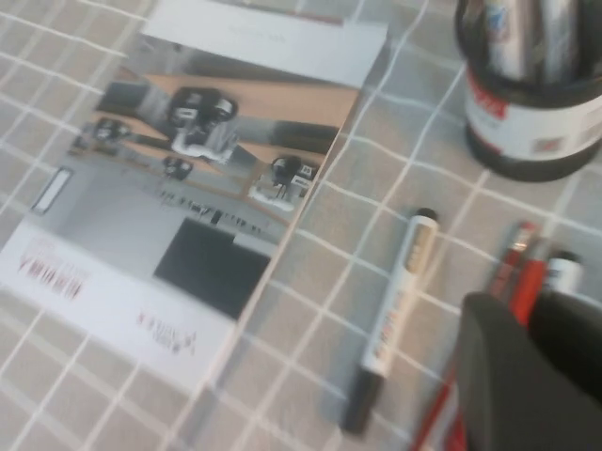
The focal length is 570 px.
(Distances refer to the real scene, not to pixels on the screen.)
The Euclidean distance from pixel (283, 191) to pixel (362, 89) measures 9.3 cm.
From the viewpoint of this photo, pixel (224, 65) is 45.7 cm away.
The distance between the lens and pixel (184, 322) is 38.4 cm.
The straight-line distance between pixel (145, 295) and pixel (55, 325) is 7.3 cm.
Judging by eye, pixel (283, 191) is 39.8 cm from the camera.
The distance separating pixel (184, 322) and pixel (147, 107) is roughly 18.9 cm.
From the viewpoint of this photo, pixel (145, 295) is 40.1 cm away.
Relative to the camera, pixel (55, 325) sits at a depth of 41.5 cm.
